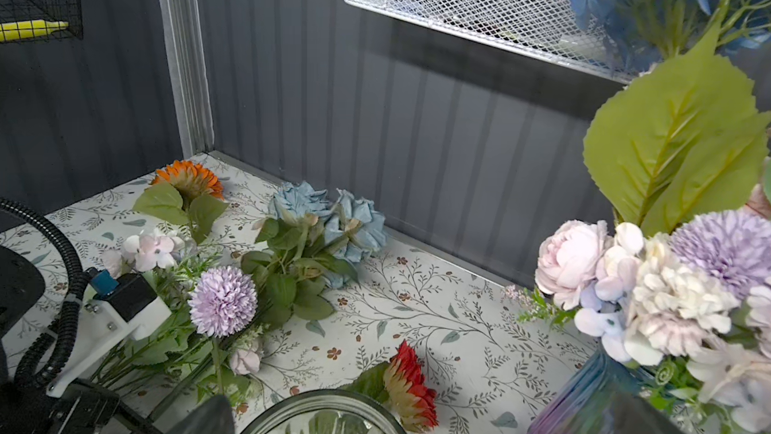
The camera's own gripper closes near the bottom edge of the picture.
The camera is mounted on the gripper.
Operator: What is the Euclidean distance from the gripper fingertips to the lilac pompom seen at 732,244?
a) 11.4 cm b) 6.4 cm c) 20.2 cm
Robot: c
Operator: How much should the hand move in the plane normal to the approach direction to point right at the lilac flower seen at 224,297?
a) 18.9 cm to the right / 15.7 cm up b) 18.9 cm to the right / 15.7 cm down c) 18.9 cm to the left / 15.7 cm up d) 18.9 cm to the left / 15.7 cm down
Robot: d
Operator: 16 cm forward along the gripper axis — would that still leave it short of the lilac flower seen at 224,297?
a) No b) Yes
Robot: b
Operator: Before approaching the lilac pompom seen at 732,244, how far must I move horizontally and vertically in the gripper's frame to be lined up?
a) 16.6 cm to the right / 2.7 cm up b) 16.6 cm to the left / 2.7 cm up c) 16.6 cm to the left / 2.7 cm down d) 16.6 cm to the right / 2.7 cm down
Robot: d
